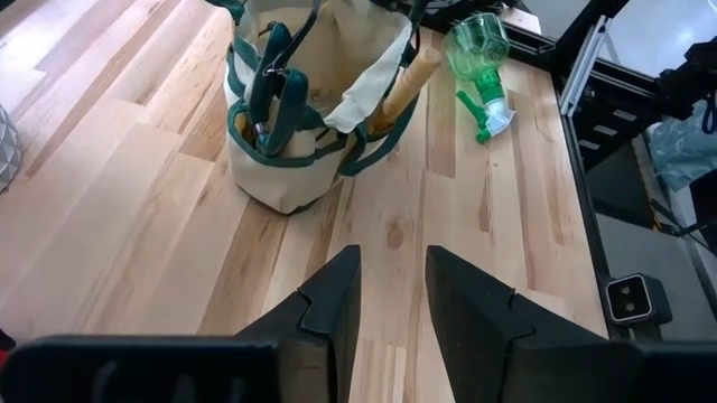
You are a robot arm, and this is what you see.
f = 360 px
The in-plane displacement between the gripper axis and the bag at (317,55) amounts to 5.9 centimetres left and 7.4 centimetres up.
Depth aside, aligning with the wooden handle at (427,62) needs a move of 3.5 centimetres right and 6.3 centimetres up.
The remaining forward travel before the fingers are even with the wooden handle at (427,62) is 16.9 centimetres.
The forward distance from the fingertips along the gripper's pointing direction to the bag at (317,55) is 33.0 centimetres.
